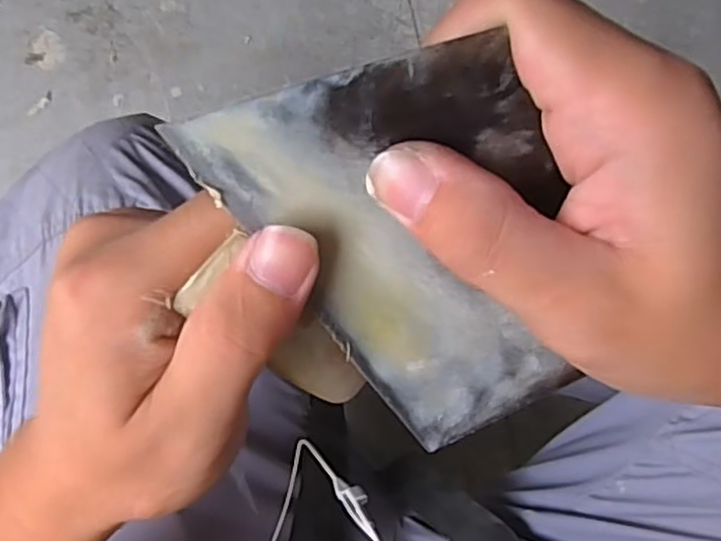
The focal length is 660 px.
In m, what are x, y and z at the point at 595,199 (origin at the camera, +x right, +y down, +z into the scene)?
(0.052, -0.016, 0.147)

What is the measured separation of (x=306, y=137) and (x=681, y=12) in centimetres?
69.8

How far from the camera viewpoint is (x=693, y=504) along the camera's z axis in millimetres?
333

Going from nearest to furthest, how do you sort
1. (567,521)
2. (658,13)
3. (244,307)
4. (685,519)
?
(244,307) → (685,519) → (567,521) → (658,13)

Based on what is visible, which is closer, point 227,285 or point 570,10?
point 570,10

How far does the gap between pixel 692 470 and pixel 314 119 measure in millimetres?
291

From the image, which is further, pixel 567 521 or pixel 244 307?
pixel 567 521

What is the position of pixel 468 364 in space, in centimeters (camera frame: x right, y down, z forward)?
(3.3, 2.9, 20.2)

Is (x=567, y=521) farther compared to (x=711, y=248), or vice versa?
(x=567, y=521)

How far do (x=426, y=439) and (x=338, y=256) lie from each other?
0.081 metres

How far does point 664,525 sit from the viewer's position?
0.344 m

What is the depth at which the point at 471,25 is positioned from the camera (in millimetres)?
140

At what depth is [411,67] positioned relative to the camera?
14.3 centimetres

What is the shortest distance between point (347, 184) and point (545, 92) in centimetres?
5.0

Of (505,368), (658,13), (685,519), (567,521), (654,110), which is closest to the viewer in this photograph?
(654,110)

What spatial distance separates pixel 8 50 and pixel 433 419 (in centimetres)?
62.2

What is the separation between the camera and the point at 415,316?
0.188 m

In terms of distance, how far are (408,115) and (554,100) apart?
32 mm

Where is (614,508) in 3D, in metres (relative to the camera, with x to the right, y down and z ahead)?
(0.139, 0.130, 0.363)

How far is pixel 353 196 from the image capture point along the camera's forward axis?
0.162 meters

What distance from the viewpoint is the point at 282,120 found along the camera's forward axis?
0.148 metres

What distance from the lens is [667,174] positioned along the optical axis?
0.449 ft

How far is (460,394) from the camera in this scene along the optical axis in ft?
0.686
